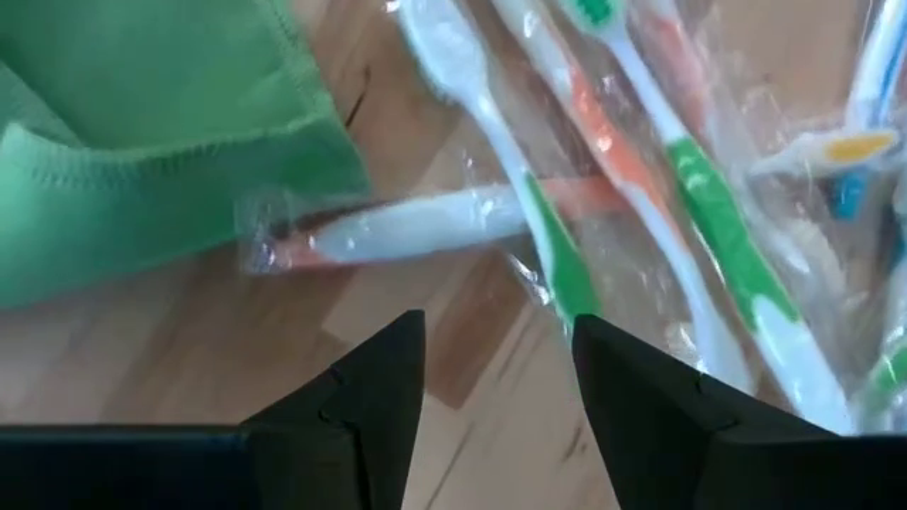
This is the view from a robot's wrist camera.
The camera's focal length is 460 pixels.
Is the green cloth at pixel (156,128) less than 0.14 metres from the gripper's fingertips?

yep

